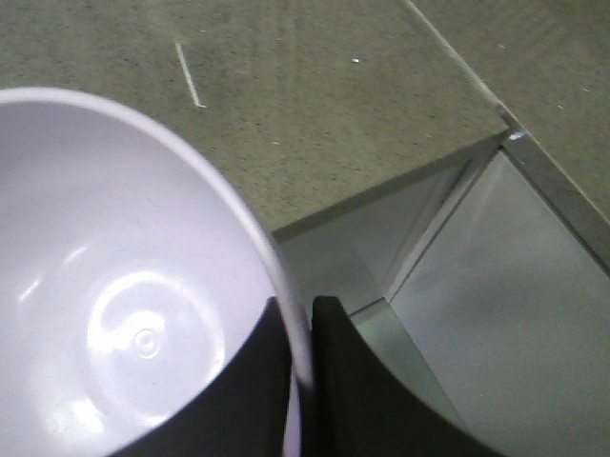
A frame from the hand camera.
From where this photo was taken, how far away is pixel 572,117 in inches? Digits only.
18.8
From where this photo was taken, how far away is pixel 153,109 in inches? Digits only.
19.2
From where this photo was taken, how far away is pixel 497,389 in inches? Digits only.
32.3
